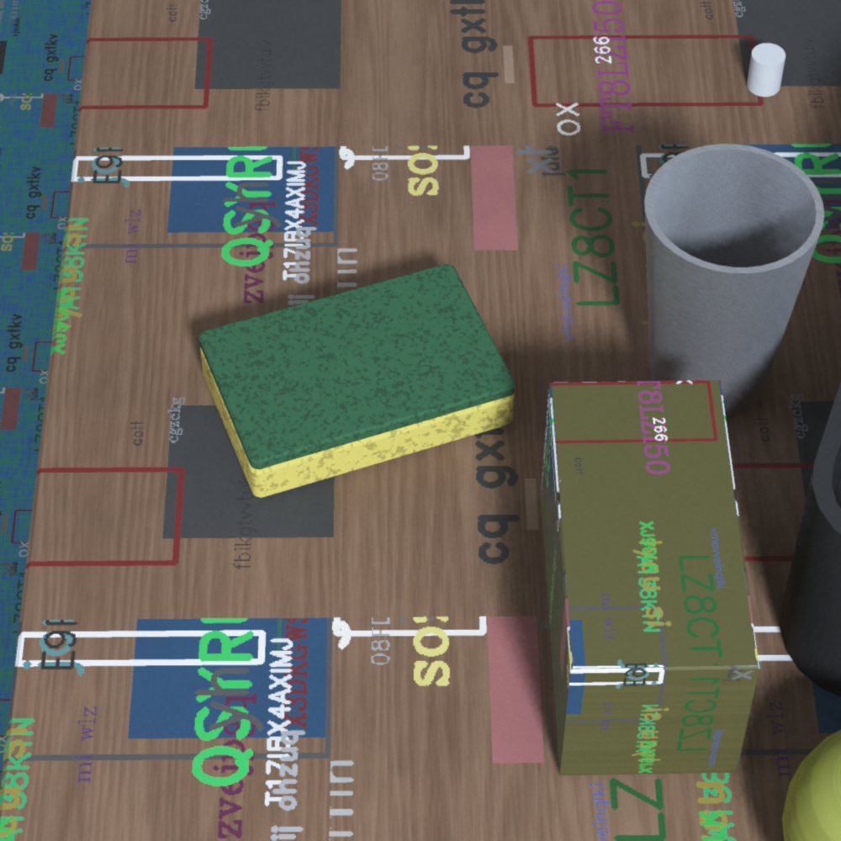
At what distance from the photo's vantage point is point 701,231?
0.91 m

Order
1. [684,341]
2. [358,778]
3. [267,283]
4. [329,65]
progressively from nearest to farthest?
1. [358,778]
2. [684,341]
3. [267,283]
4. [329,65]

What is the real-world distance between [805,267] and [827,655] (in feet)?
0.47

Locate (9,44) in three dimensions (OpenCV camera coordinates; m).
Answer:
(-0.382, -0.350, 2.146)

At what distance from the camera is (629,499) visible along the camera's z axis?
811 mm

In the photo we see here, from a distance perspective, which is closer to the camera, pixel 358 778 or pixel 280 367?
pixel 358 778

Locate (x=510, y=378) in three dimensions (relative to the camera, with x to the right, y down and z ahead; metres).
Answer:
(0.035, -0.016, 0.904)

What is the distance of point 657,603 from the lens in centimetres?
78.4

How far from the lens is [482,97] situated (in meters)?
1.04

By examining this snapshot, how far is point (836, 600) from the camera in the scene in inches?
31.66

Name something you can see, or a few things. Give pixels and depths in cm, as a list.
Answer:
- box [645,579]: 79.0 cm
- cap [766,70]: 102.7 cm

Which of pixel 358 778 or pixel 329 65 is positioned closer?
pixel 358 778

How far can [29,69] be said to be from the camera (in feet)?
6.97

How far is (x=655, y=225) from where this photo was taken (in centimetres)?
85.5

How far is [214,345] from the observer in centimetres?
91.4

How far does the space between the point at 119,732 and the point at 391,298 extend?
21.2 centimetres

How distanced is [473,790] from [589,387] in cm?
15.2

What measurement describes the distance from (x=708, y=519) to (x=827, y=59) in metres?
0.33
